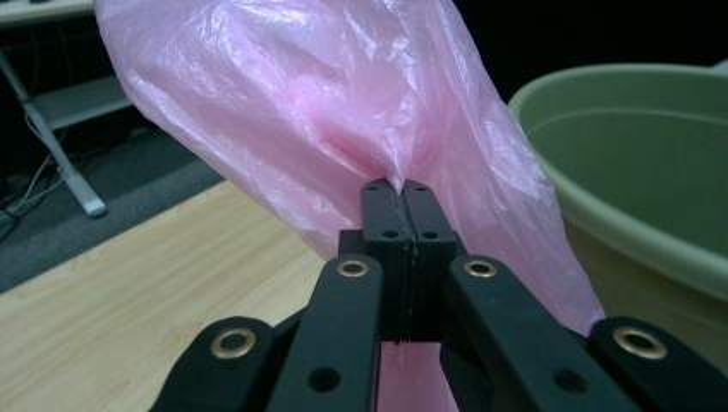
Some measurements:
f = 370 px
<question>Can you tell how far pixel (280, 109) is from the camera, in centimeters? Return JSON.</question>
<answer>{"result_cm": 12.7}</answer>
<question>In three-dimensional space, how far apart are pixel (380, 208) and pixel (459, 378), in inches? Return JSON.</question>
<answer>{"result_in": 1.7}</answer>
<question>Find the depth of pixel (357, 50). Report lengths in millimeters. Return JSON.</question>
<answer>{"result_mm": 141}</answer>
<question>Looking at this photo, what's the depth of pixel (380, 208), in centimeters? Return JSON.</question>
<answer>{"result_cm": 9.7}</answer>
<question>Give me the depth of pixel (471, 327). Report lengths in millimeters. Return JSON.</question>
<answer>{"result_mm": 66}</answer>
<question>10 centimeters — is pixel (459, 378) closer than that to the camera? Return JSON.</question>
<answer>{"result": true}</answer>
